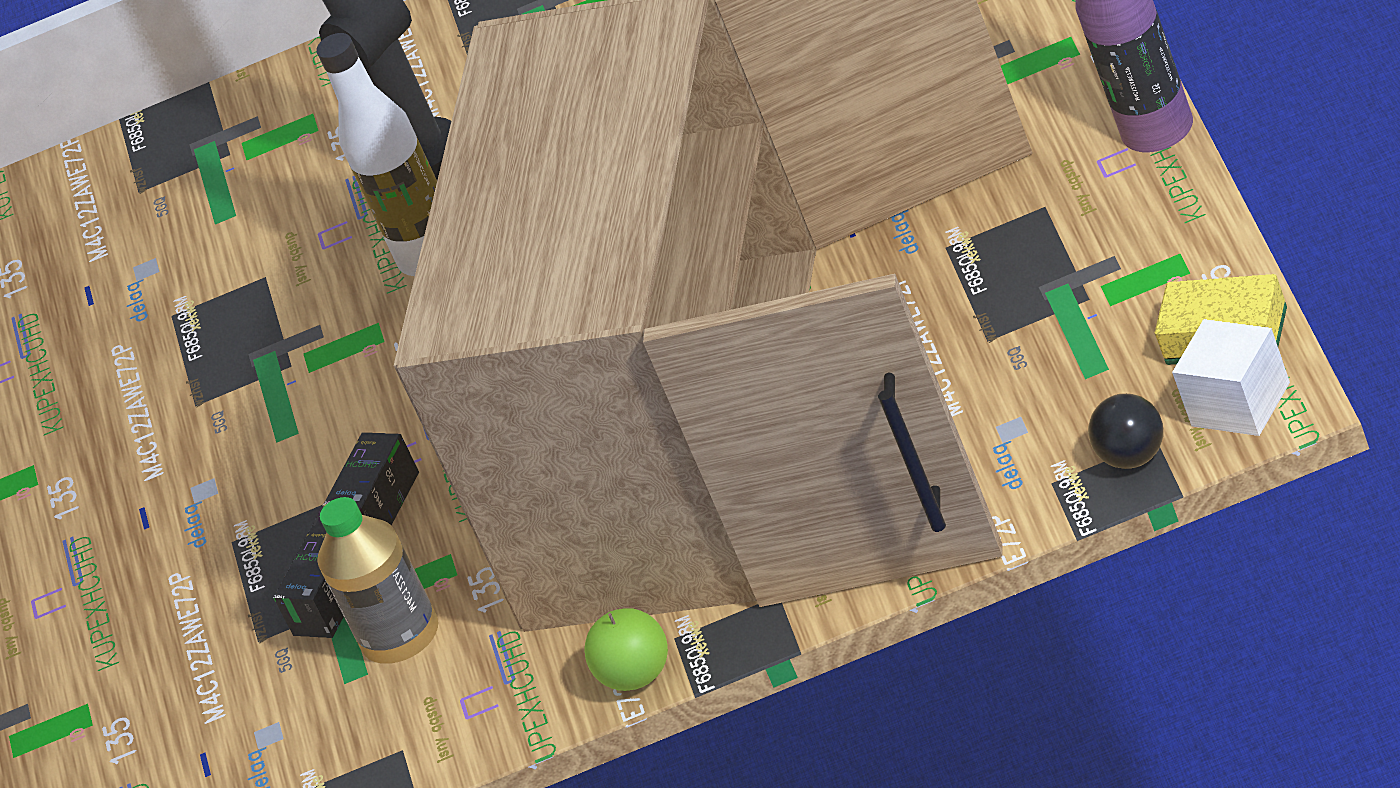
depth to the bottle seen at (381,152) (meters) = 4.69
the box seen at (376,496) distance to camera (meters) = 4.54
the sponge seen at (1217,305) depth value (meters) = 4.39
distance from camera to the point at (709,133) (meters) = 4.55
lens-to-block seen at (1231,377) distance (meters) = 4.29
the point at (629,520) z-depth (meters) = 4.32
